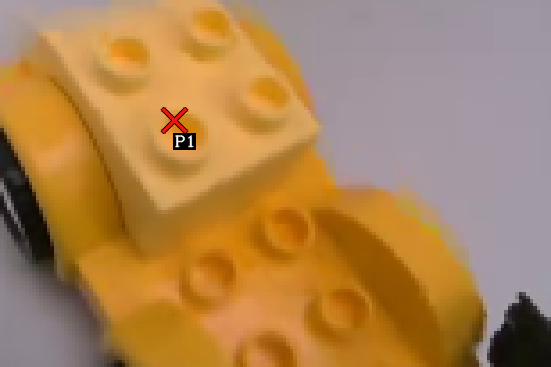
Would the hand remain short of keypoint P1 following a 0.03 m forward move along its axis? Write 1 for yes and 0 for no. 0
